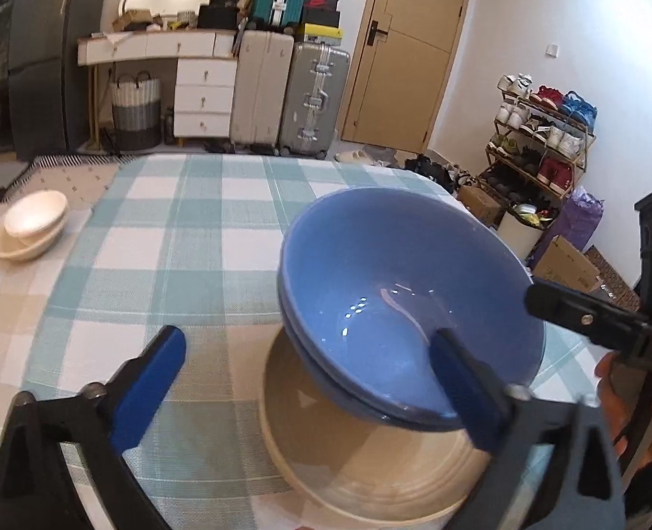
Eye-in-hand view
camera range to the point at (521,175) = 1.701 meters
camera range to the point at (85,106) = 1.209 meters
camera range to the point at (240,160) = 0.565 meters
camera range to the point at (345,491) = 0.161 meters
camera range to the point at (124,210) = 0.357 meters
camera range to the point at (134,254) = 0.302 meters
